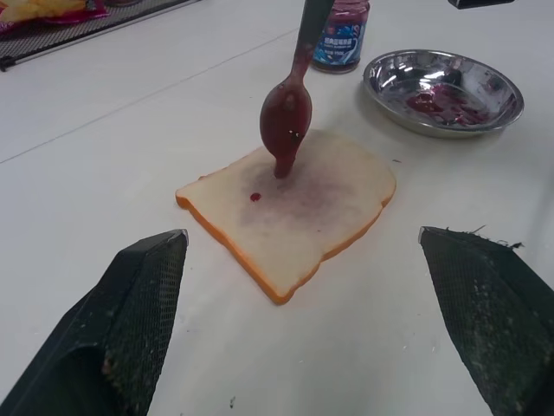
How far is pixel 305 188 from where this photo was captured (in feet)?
0.832

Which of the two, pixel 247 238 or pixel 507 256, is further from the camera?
pixel 247 238

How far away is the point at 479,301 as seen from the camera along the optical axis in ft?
0.243

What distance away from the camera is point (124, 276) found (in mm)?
70

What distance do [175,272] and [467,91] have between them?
1.173ft

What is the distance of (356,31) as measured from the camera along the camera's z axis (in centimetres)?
34.6

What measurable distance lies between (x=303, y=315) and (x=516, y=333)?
144 millimetres

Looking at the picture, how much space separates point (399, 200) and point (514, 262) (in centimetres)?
19.4

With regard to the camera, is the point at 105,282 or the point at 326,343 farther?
the point at 326,343

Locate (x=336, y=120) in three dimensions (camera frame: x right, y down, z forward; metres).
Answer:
(0.056, -0.083, 0.322)

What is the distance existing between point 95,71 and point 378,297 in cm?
36.8

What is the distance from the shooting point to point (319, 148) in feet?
0.934

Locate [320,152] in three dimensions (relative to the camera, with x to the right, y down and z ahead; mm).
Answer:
(36, -48, 282)

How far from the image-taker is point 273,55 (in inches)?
15.83

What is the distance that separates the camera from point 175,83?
0.358 meters

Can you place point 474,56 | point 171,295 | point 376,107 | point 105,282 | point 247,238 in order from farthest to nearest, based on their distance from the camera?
point 474,56
point 376,107
point 247,238
point 171,295
point 105,282

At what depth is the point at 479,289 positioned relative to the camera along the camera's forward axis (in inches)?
2.90

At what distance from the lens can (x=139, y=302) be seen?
0.229 ft

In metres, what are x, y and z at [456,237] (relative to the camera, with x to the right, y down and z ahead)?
(0.045, 0.007, 0.086)

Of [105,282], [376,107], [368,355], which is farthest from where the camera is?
[376,107]

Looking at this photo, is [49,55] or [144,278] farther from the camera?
[49,55]

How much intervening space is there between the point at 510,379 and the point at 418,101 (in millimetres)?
317

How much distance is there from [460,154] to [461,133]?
0.020m
